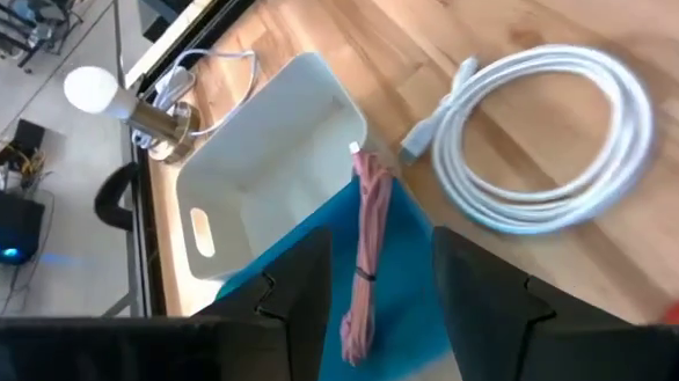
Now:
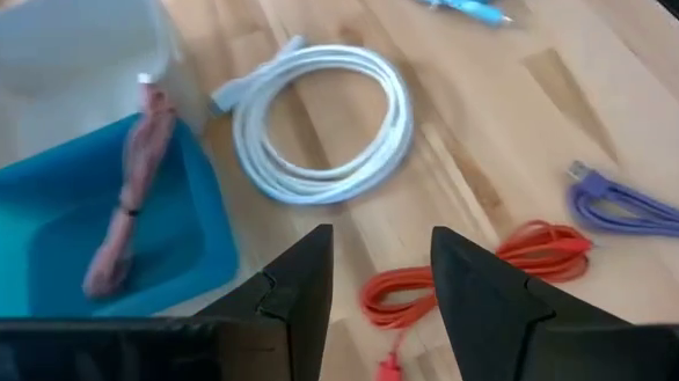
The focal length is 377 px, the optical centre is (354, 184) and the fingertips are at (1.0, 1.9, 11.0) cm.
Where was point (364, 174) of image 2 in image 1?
[612, 183]
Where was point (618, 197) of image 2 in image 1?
out of view
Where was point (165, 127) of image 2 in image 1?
[385, 187]
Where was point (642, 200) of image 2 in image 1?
out of view
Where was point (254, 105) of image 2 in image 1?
[449, 141]
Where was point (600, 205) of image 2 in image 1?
out of view
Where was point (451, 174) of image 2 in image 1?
out of view
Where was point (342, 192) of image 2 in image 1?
[590, 210]
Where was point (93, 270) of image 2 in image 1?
[349, 339]
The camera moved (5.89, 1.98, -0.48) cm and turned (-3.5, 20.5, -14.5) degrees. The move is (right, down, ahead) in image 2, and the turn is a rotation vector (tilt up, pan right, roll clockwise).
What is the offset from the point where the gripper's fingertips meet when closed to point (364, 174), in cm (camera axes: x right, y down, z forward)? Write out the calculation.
Match in image 1: (612, 183)
Lens distortion: small
Without the rotation = (612, 183) rotated by (3.5, -20.5, 14.5) degrees = (444, 201)
Parallax in x = 444 - 364 = 80 px
Pixels from centre = 444 - 354 = 90 px
Depth = (focal length * move right - pixels from centre * move ahead) / parallax = (377 * 5.89 - 90 * (-0.48)) / 80 = (2220.53 - (-43.2)) / 80 = 2263.73 / 80 = 28.3 cm
Right of the camera = (x - centre x) * depth / focal length = (364 - 354) * 28.3 / 377 = 0.8 cm
Down from the camera = (y - centre y) * depth / focal length = (174 - 184) * 28.3 / 377 = -0.8 cm
Offset = (right, down, depth) - fingertips = (0.8, -0.8, 28.3) - (1.0, 1.9, 11.0) = (-0.2, -2.7, 17.3) cm
Is that point where the fingertips would close? no
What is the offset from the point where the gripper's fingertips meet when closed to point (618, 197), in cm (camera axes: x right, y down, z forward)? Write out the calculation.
Match in image 1: out of view, so can't triangulate
Depth by eye: about 25.5 cm
Right of the camera: about 18.1 cm
Down from the camera: about 0.9 cm
Offset = (right, down, depth) - fingertips = (18.1, 0.9, 25.5) - (1.0, 1.9, 11.0) = (17.1, -1.0, 14.5) cm
Is that point where the fingertips would close? no
